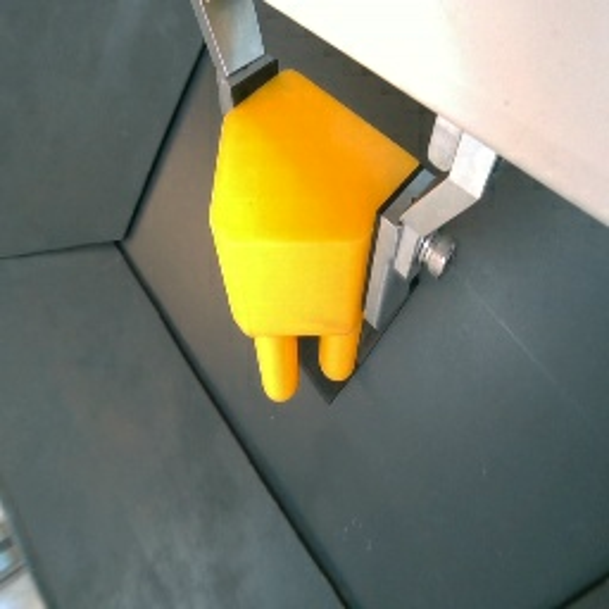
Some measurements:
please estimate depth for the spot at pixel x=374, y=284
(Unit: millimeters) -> 124
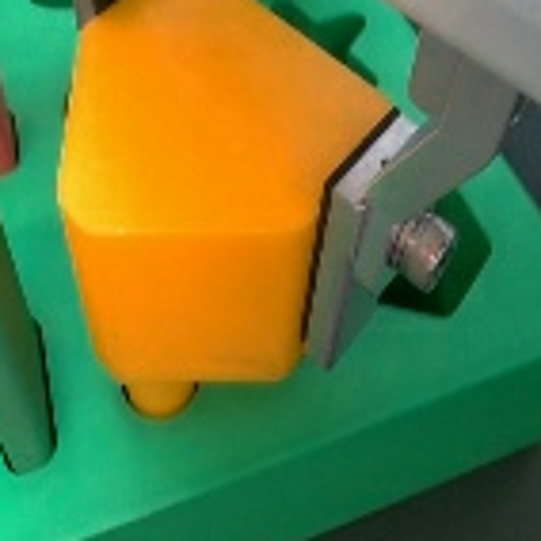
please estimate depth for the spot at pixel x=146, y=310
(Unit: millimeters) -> 119
